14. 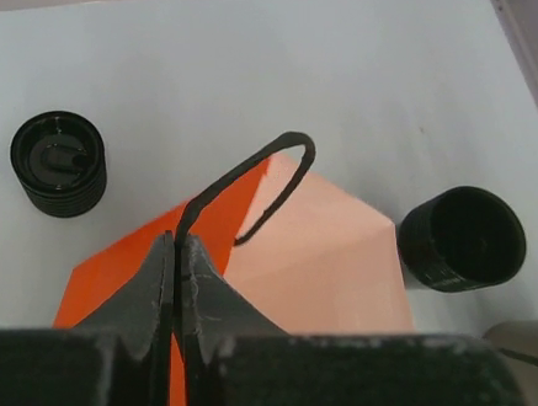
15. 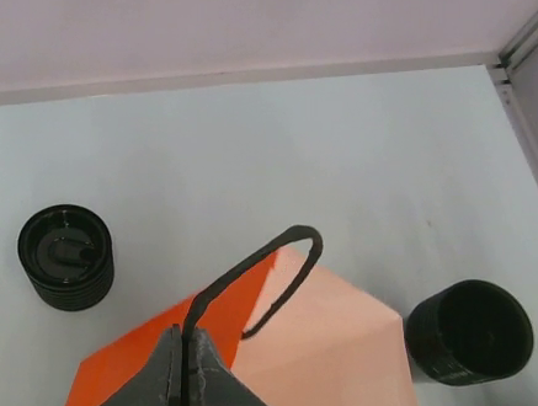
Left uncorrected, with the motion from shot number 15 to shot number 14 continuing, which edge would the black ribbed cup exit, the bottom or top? top
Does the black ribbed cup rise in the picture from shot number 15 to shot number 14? yes
